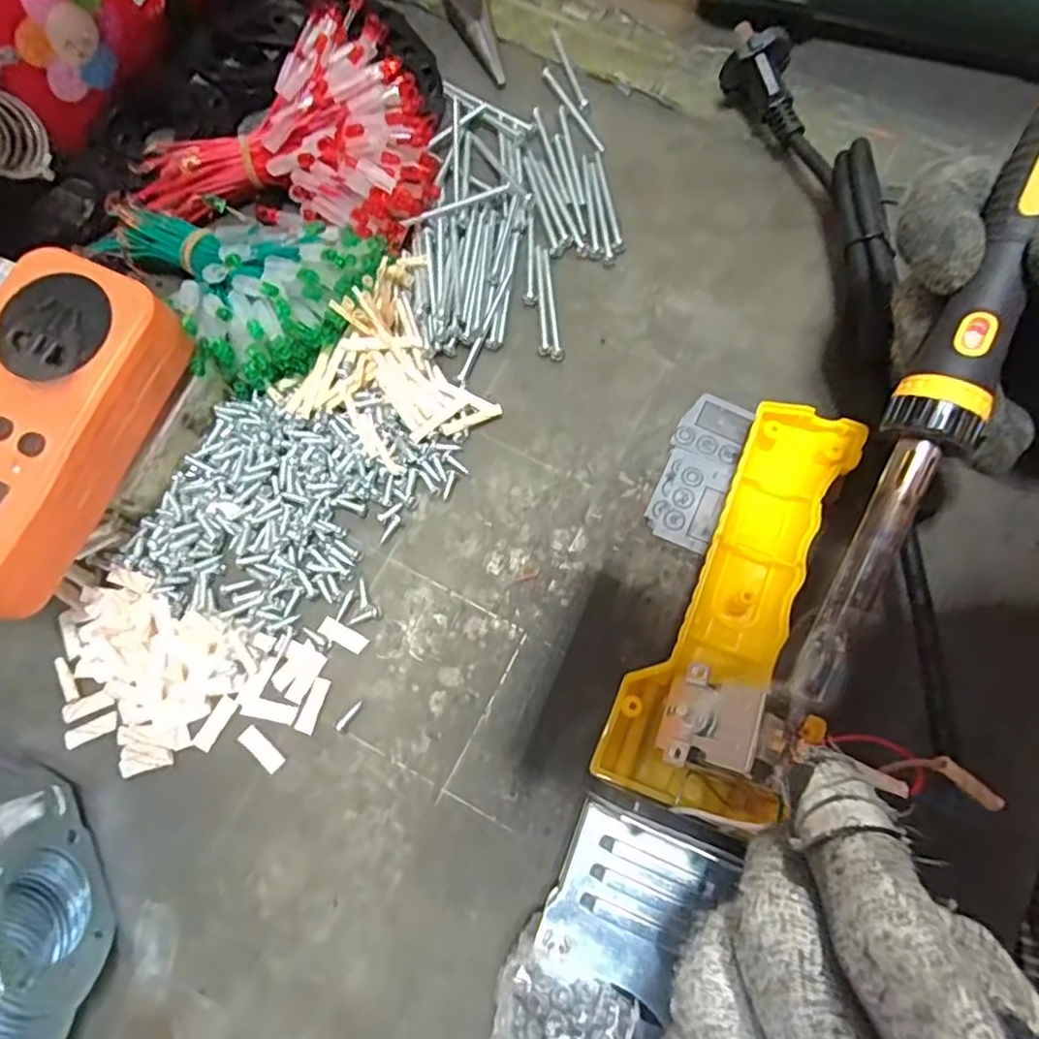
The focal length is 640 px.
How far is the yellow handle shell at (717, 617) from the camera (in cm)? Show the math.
Edges: (813, 407), (679, 811)
Actual span ≈ 16.6 cm
Apparent span = √((813 - 679)² + (811 - 407)²) = 426 px
Depth = focal length × actual span / apparent span = 640 × 16.6 / 426 = 24.9 cm
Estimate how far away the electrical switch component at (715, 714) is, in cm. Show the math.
Edges: (654, 738), (763, 738)
Actual span ≈ 3.7 cm
Apparent span = 763 - 654 = 109 px
Depth = focal length × actual span / apparent span = 640 × 3.7 / 109 = 21.7 cm
